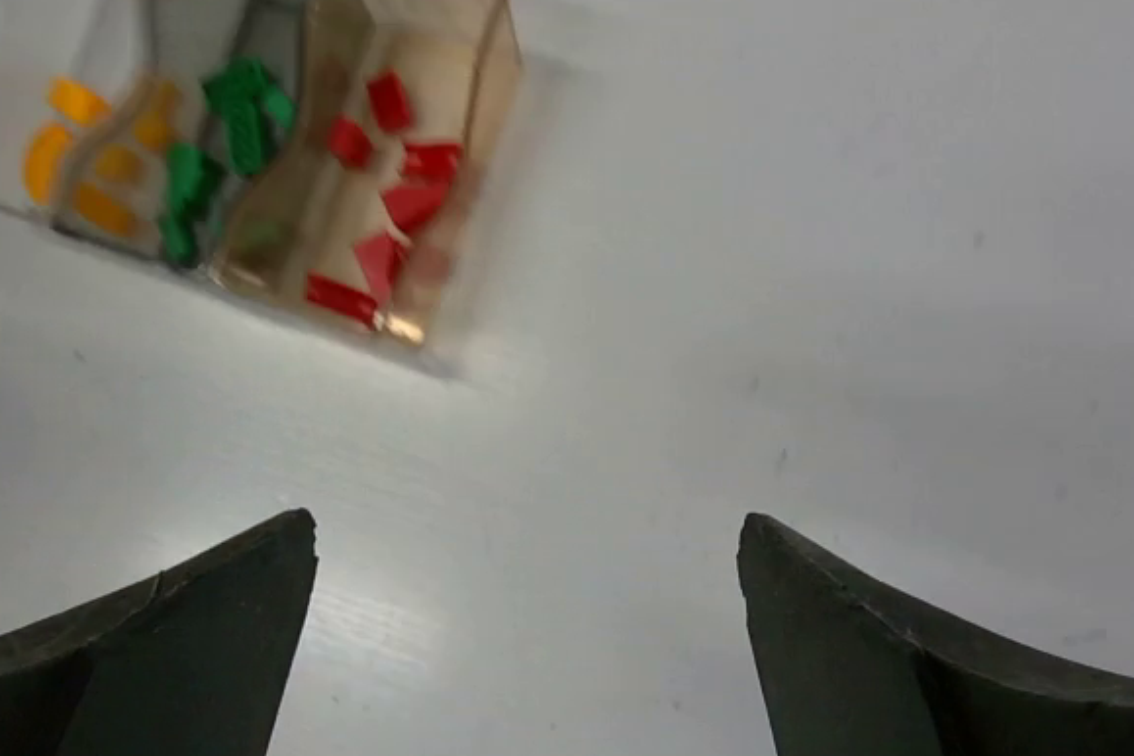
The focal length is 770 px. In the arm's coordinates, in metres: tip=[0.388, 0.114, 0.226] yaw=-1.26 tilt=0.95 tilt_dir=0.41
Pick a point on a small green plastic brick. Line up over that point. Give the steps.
Small green plastic brick: at (179, 245)
Where the gripper would land: (604, 505)
Gap right in the image: about -0.210 m
Gap up in the image: about 0.127 m
Image right, in the arm's axes = (cos(yaw), sin(yaw)) = (cos(-1.26), sin(-1.26)) = (0.306, -0.952)
Image up, in the arm's axes = (-sin(yaw), cos(yaw)) = (0.952, 0.306)
Move = gap right * image right + gap up * image up = -0.210 * (0.306, -0.952) + 0.127 * (0.952, 0.306) = (0.057, 0.239) m
Target = tip + move = (0.388, 0.114) + (0.057, 0.239) = (0.445, 0.353) m
Distance to move = sqrt(0.057^2 + 0.239^2) = 0.246 m
Lined up to begin with (within 0.02 m)? 0.246 >= 0.02, so no
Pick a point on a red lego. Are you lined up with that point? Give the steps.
Red lego: at (388, 98)
Where the gripper would land: (604, 505)
Gap right in the image: about -0.103 m
Gap up in the image: about 0.197 m
Image right, in the arm's axes = (cos(yaw), sin(yaw)) = (cos(-1.26), sin(-1.26)) = (0.306, -0.952)
Image up, in the arm's axes = (-sin(yaw), cos(yaw)) = (0.952, 0.306)
Move = gap right * image right + gap up * image up = -0.103 * (0.306, -0.952) + 0.197 * (0.952, 0.306) = (0.156, 0.158) m
Target = tip + move = (0.388, 0.114) + (0.156, 0.158) = (0.544, 0.272) m
Distance to move = sqrt(0.156^2 + 0.158^2) = 0.222 m
Lined up (within 0.02 m)? 0.222 >= 0.02, so no
